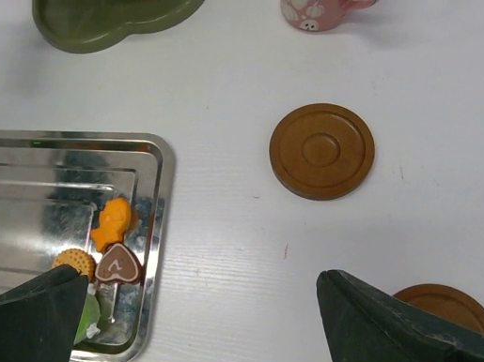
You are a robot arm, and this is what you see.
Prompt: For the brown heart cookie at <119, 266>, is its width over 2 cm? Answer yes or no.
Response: Yes

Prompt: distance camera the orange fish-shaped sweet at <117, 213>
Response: In this image, the depth of the orange fish-shaped sweet at <117, 213> is roughly 44.2 cm.

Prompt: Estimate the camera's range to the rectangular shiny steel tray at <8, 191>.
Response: The rectangular shiny steel tray at <8, 191> sits 49.3 cm from the camera.

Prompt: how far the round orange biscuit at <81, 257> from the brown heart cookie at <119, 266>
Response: The 3D distance between the round orange biscuit at <81, 257> and the brown heart cookie at <119, 266> comes to 4.6 cm.

